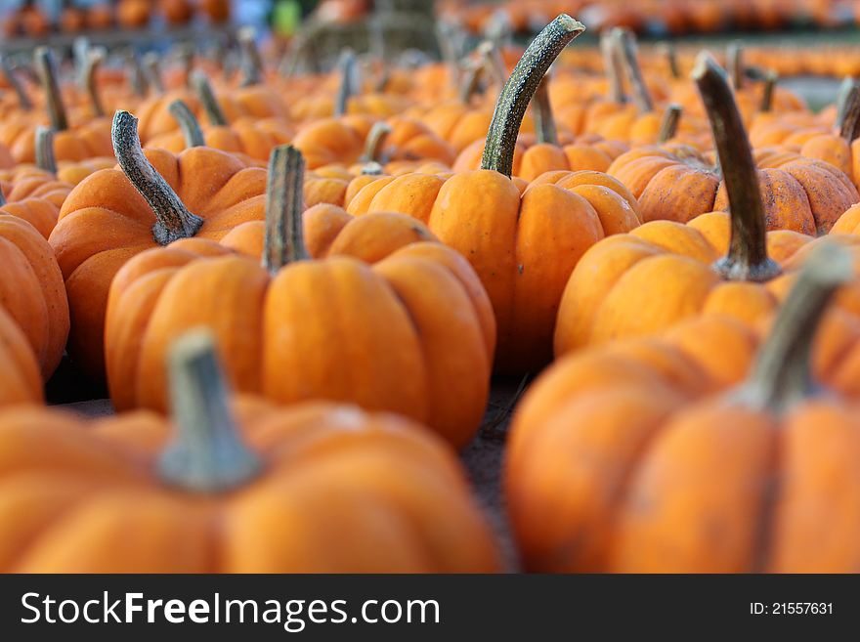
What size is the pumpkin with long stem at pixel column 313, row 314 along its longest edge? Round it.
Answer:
3 inches
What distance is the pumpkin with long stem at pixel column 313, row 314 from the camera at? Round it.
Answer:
12 inches
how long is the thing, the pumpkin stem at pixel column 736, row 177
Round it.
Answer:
2 inches
